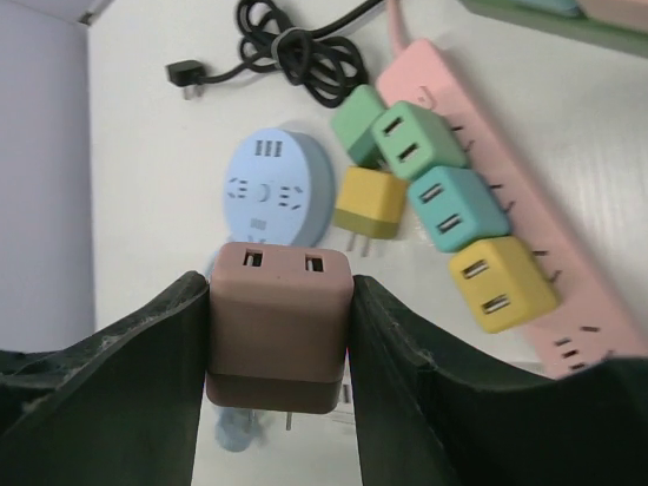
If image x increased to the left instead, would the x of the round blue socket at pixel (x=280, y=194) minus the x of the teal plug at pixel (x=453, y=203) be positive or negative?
positive

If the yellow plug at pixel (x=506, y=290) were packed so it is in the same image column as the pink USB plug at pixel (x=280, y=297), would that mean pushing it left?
yes

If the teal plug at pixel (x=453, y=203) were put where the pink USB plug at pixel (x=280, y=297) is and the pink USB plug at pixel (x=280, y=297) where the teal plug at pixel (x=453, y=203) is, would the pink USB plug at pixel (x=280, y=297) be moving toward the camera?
no

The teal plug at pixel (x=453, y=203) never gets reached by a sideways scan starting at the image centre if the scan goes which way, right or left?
left

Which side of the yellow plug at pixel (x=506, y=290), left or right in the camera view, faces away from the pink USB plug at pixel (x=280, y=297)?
right

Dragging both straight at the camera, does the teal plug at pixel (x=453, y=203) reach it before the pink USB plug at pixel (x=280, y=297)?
no

